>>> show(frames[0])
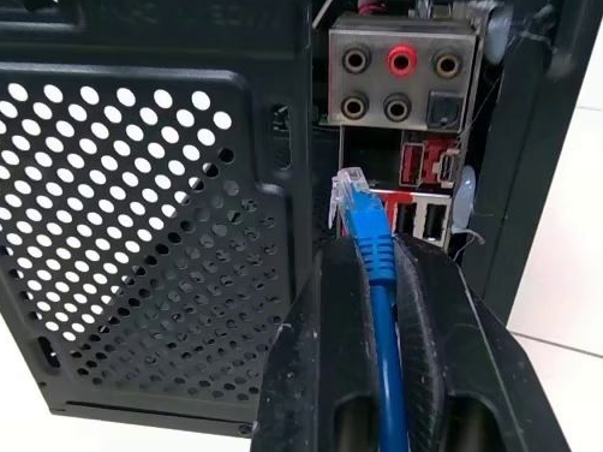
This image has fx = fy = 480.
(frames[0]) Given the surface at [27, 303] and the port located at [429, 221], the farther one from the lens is the surface at [27, 303].
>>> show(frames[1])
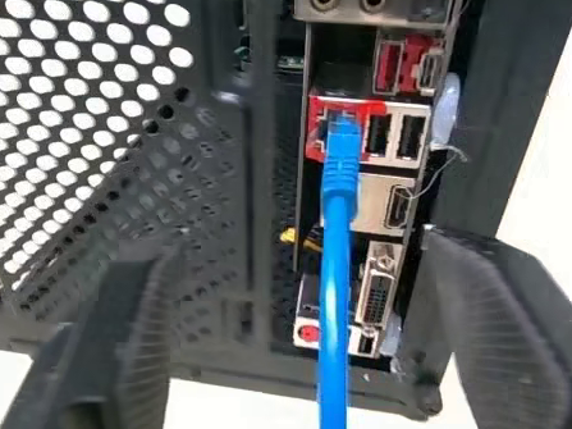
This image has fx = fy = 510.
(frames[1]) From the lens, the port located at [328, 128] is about 13.7 cm away.
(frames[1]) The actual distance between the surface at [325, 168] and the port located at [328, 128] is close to 1.6 cm.
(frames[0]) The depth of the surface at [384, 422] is 6.9 cm.
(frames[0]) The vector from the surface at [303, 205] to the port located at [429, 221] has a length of 3.8 cm.
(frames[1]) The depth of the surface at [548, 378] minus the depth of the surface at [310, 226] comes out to -9.8 cm.
